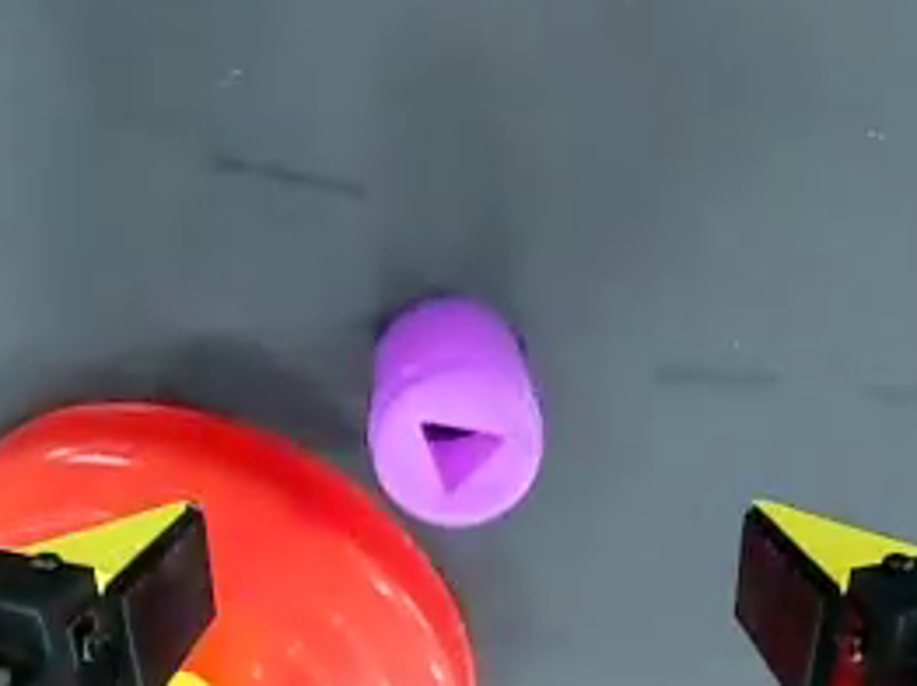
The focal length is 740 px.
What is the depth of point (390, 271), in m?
0.17
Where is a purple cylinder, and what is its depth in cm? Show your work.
Location: (460, 411)
Edges: (369, 413), (540, 413)
Apparent span = 540 − 369 = 171 px
Physical span ≈ 3.0 cm
Depth = focal length × physical span ÷ apparent span = 740 × 3.0 ÷ 171 = 13.0 cm
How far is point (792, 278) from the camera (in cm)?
18.4
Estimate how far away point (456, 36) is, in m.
0.17
